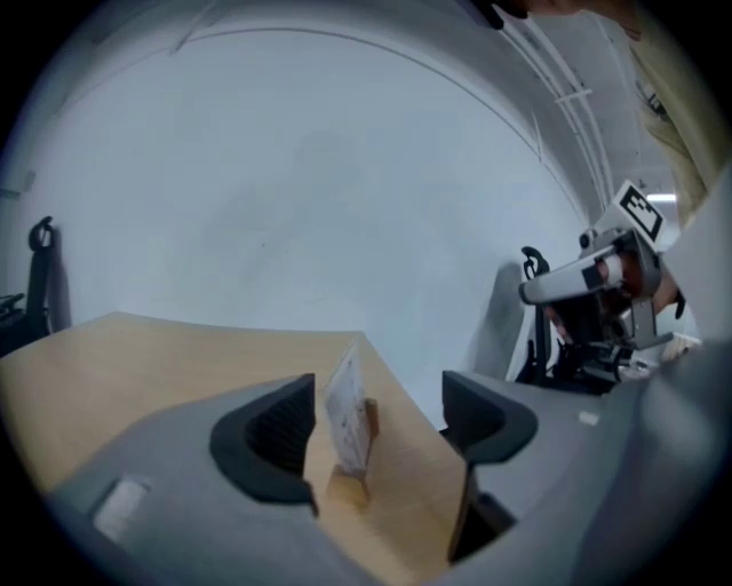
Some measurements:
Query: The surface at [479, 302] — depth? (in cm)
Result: 72.1 centimetres
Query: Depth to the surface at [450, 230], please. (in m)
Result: 0.621 metres
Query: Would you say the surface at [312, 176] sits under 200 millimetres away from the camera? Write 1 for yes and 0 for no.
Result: 0
